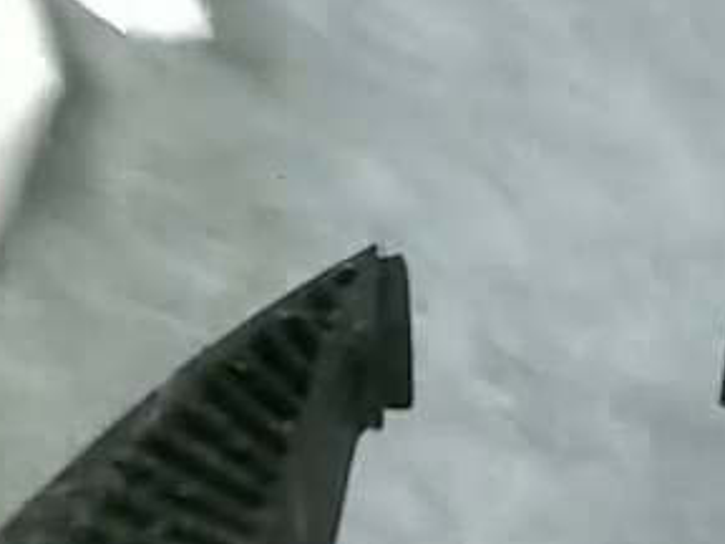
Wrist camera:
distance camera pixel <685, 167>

About 0.232 m.

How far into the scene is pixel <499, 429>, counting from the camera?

About 0.266 m.

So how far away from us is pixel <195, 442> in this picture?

About 0.104 m.

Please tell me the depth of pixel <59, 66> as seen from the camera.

About 0.243 m.

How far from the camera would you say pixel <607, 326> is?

About 0.251 m.

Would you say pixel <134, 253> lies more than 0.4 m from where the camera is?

No.

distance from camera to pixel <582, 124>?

About 0.231 m.

